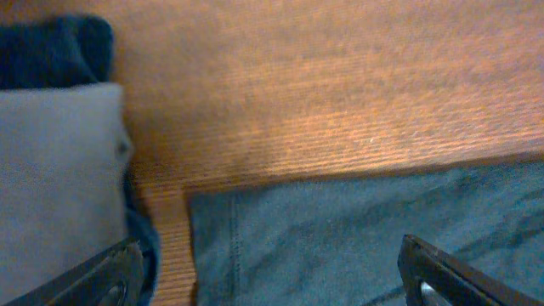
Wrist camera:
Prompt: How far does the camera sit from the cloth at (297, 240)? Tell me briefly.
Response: 15.2 centimeters.

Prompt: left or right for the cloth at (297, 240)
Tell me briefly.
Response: The answer is right.

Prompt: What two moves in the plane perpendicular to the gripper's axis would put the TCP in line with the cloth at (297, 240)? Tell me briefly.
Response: It's 1.5 centimeters right and 3.8 centimeters down.

